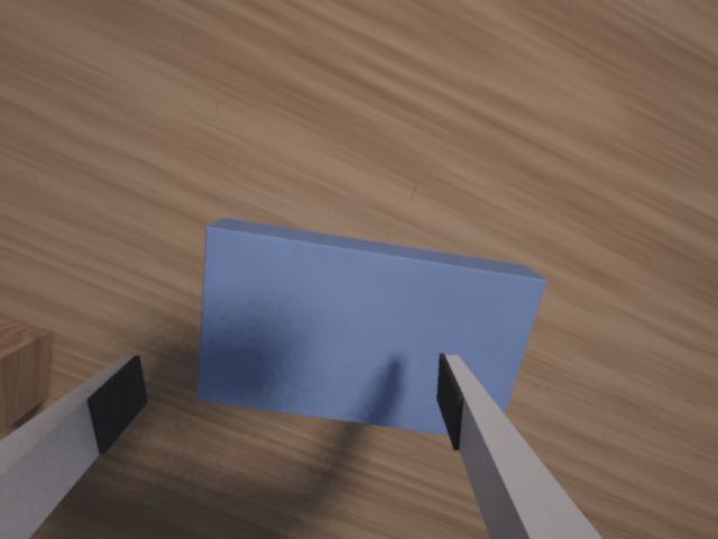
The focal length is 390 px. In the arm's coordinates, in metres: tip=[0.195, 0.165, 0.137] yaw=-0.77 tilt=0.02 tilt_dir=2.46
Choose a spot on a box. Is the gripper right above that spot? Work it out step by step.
Box: at (353, 325)
Going straight down, the gripper lands at: (306, 327)
Gap right in the image ≈ 0.018 m
Gap up in the image ≈ 0.001 m
Image right, in the arm's axes = (cos(yaw), sin(yaw)) = (cos(-0.77), sin(-0.77)) = (0.718, -0.696)
Image up, in the arm's axes = (-sin(yaw), cos(yaw)) = (0.696, 0.718)
Move = gap right × image right + gap up × image up = 0.018 × (0.718, -0.696) + 0.001 × (0.696, 0.718) = (0.014, -0.012) m
New position = tip + move = (0.195, 0.165) + (0.014, -0.012) = (0.209, 0.153) m
Distance to move = √(0.014² + (-0.012)²) = 0.018 m
Lined up (within 0.02 m)? 0.018 < 0.02, so yes
